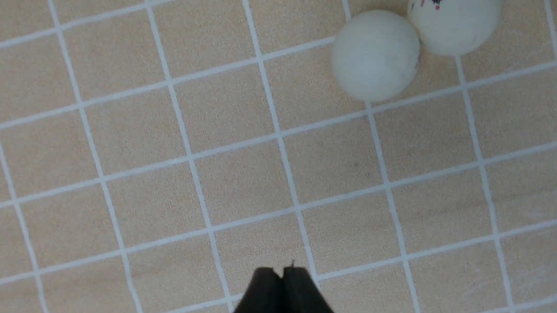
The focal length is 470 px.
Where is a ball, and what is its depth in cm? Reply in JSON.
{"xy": [375, 55], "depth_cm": 19.7}
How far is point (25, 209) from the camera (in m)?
0.244
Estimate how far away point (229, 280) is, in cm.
24.6
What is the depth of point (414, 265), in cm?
24.3
